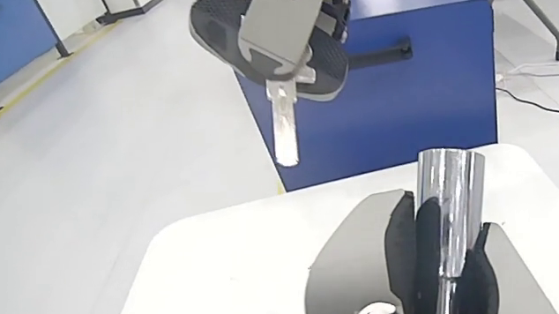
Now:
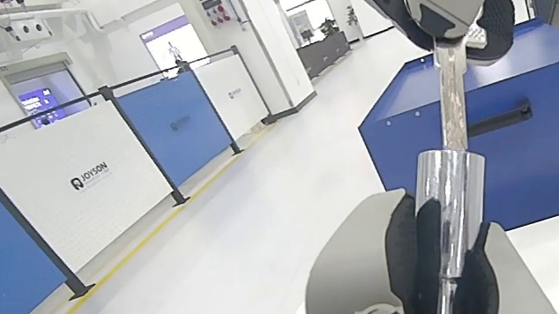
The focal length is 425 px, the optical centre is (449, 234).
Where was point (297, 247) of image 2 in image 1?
[145, 174]
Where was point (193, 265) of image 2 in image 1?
[10, 191]
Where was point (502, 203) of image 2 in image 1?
[378, 140]
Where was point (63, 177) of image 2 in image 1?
out of view
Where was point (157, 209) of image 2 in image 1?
out of view
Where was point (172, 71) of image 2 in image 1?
out of view
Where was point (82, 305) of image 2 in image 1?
out of view
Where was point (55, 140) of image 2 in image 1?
out of view
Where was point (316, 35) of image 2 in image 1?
out of view
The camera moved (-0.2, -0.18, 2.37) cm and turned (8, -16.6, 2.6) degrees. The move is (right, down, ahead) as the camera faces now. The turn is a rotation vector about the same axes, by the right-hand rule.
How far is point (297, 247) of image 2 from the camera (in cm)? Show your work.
In image 1: (145, 174)
Lens distortion: too large to triangulate
Depth ≈ 234.8 cm
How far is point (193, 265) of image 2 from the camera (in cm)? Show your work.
In image 1: (10, 191)
Lens distortion: too large to triangulate
Depth ≈ 260.3 cm
